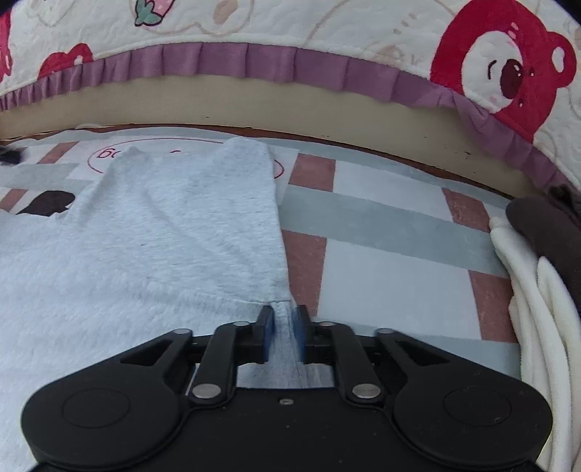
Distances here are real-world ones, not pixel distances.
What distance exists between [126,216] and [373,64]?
0.289 m

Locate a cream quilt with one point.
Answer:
(290, 17)

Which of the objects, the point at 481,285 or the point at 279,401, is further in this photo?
the point at 481,285

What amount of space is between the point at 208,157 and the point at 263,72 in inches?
4.94

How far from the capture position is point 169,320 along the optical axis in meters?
0.139

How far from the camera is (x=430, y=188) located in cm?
28.3

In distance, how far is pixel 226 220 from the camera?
0.623 feet

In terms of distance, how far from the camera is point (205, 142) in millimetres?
304

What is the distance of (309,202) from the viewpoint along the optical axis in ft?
0.817

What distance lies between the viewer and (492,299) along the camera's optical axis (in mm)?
192

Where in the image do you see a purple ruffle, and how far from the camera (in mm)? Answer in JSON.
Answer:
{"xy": [224, 60], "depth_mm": 253}

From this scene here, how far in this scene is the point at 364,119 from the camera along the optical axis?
0.287 metres

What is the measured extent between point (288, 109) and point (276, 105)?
1.6 cm

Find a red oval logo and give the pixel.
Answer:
(109, 156)

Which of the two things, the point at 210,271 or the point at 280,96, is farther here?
the point at 280,96

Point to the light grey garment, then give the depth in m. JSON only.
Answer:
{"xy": [153, 232], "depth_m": 0.180}

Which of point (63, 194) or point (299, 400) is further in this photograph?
point (63, 194)

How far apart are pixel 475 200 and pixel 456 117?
0.110 m

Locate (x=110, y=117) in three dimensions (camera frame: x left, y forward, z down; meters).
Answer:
(0.289, 0.327, -0.216)

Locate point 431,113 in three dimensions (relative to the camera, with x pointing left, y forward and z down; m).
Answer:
(-0.176, 0.258, -0.165)

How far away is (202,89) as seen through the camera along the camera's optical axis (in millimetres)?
287
